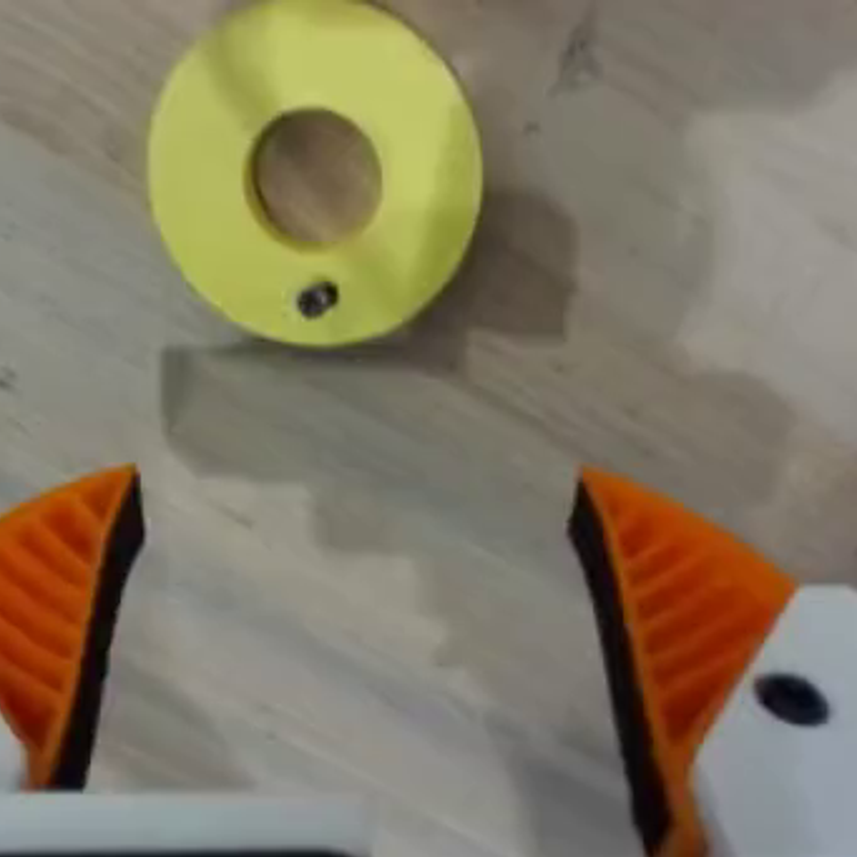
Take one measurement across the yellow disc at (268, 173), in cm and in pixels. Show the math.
Actual size ≈ 8.9 cm
Edges: (149, 173), (481, 173)
Size in the image = 481 - 149 = 332 px
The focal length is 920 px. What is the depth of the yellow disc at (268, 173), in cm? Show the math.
Distance from the camera = focal length · actual size / size in the image = 920 · 8.9 / 332 = 24.7 cm
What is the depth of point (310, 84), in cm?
23.7
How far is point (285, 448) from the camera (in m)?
0.29
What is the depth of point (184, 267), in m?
0.26
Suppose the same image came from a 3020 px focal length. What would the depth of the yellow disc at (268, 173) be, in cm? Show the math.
Distance from the camera = focal length · actual size / size in the image = 3020 · 8.9 / 332 = 81.0 cm
